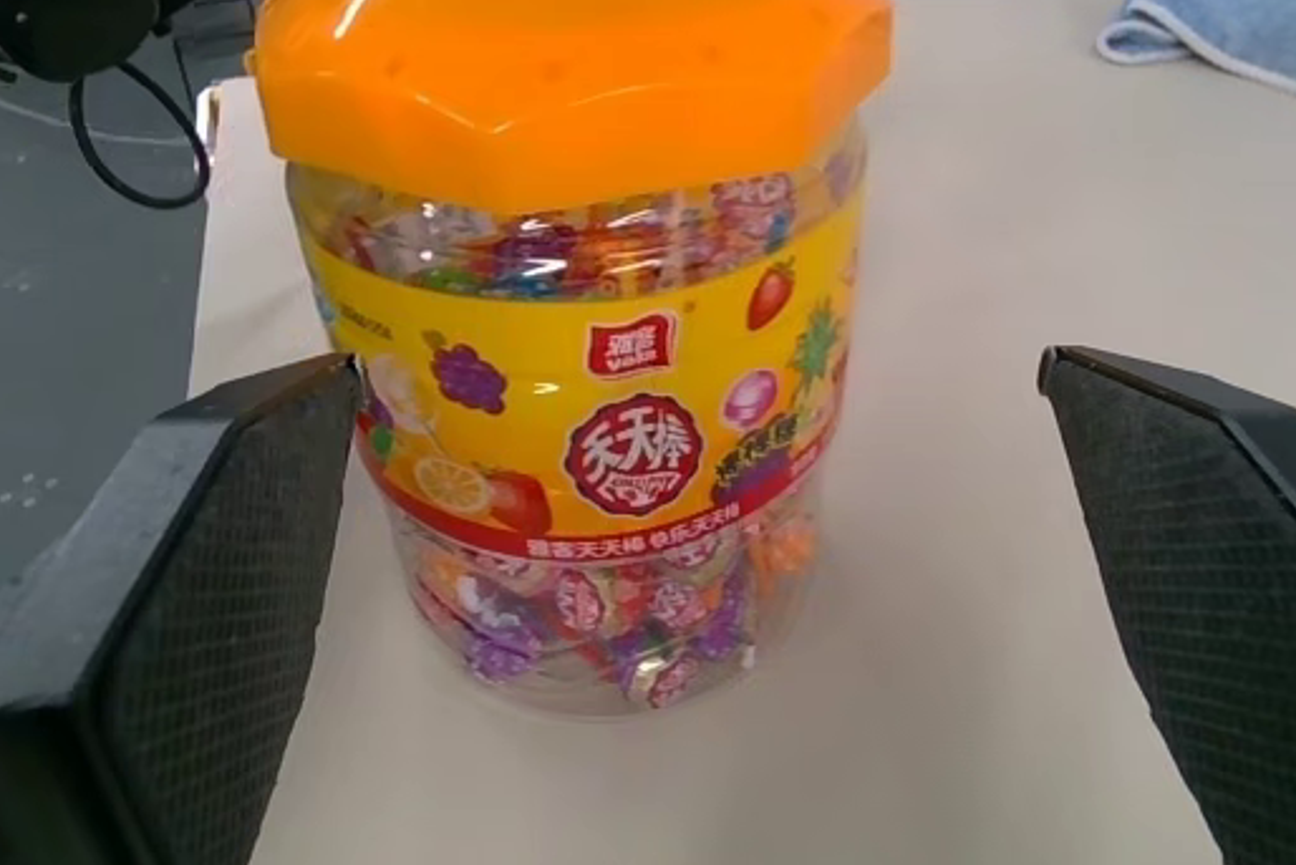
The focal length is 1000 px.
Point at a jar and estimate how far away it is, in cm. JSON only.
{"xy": [558, 107], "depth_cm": 17.0}
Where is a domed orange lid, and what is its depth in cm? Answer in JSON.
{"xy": [586, 31], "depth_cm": 17.5}
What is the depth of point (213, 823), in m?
0.065
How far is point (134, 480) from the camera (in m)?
0.068
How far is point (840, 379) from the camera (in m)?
0.254
